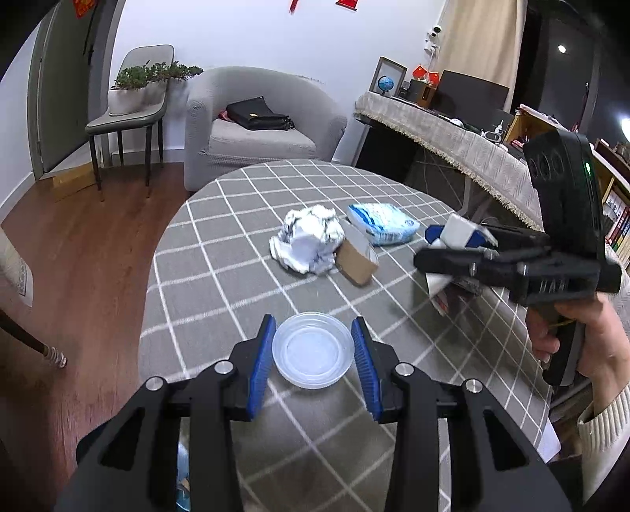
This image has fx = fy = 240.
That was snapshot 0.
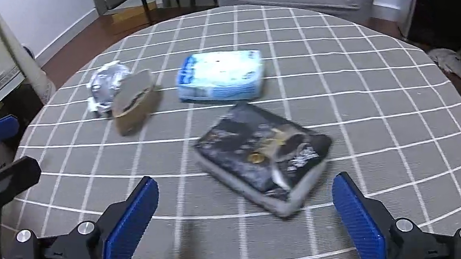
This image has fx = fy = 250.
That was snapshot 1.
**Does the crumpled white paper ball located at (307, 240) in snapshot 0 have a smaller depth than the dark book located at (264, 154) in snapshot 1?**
No.

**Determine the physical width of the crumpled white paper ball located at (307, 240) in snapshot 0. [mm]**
47 mm.

